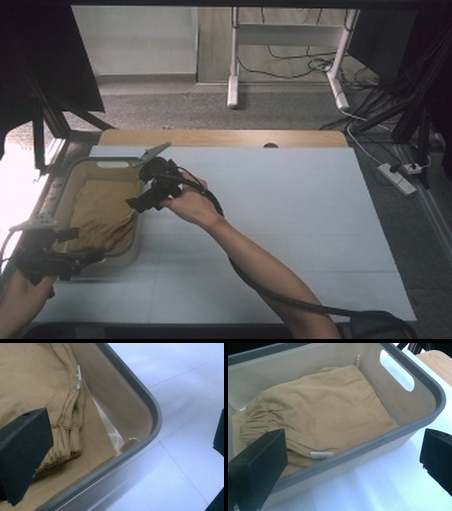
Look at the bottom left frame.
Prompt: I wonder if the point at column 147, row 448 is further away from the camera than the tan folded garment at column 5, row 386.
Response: Yes.

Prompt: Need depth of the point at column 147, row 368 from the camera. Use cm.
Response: Estimated at 32.1 cm.

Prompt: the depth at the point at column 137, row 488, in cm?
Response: About 20.1 cm.

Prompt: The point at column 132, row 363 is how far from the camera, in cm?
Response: It's 31.7 cm away.

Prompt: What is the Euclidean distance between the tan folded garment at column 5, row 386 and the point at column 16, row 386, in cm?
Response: That's roughly 1.2 cm.

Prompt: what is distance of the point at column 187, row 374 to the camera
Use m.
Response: Somewhere near 0.342 m.

